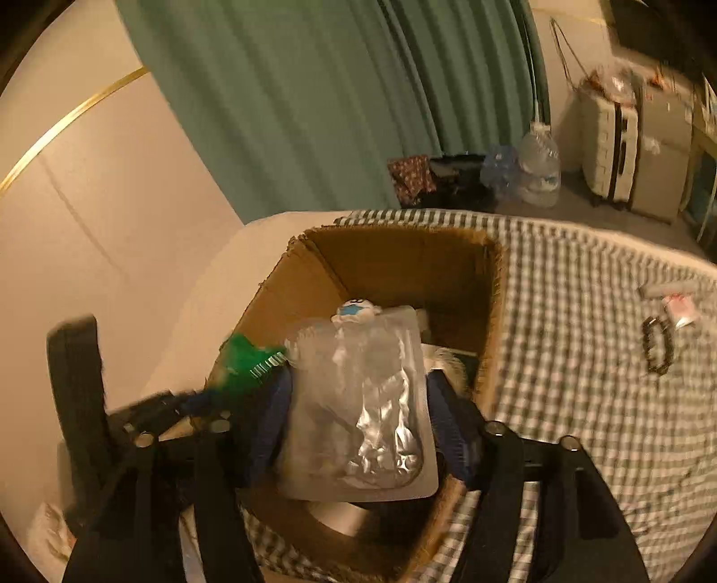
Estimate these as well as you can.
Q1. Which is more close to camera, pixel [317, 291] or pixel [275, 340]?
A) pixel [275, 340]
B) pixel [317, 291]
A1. A)

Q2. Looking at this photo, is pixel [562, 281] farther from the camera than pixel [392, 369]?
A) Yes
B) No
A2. A)

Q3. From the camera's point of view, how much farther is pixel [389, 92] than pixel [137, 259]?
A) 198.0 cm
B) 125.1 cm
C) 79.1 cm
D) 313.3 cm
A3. C)

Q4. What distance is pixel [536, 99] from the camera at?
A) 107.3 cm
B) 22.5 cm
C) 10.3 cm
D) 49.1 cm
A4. A)

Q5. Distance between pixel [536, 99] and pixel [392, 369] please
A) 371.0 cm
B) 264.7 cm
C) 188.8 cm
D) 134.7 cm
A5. C)

